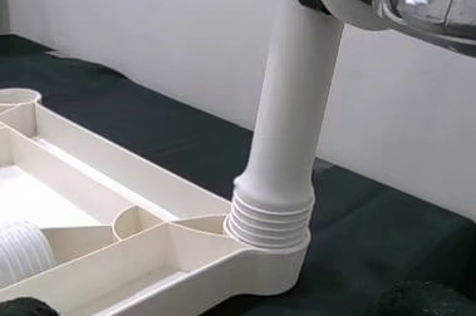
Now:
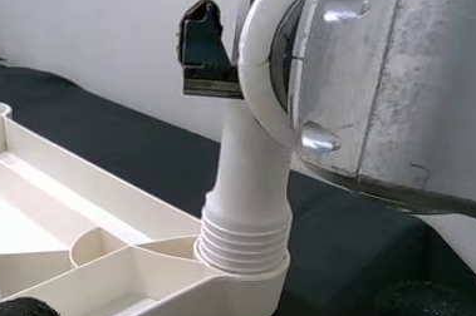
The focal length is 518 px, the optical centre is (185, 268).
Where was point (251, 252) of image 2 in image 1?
[277, 229]
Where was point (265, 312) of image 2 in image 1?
[288, 284]
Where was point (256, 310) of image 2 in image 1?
[280, 282]
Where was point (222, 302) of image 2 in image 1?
[249, 276]
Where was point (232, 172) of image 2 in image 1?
[262, 154]
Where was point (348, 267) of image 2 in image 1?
[368, 247]
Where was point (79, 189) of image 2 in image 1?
[113, 172]
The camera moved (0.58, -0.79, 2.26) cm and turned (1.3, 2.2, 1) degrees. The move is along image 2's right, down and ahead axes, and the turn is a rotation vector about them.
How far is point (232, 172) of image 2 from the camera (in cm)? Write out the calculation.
In image 1: (262, 154)
Lens distortion: small
With the camera's turn undone = (262, 154) rotated by (-1.3, -2.2, -1) degrees = (240, 166)
Parallax in x = 240 − 232 = 8 px, too small to triangulate
Depth ≈ 25.4 cm
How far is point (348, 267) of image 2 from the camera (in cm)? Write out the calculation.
In image 1: (368, 247)
Lens distortion: small
With the camera's turn undone = (368, 247) rotated by (-1.3, -2.2, -1) degrees = (346, 256)
Parallax in y = 256 − 267 = -11 px
Pixels from centre = 256 − 268 = -12 px
Depth = (focal length × move down − pixels from centre × move ahead) ÷ parallax = (518 × (-0.79) − (-12) × 2.26) ÷ (-11) = (-409.22 − (-27.12)) ÷ (-11) = -382.1 ÷ (-11) = 34.7 cm
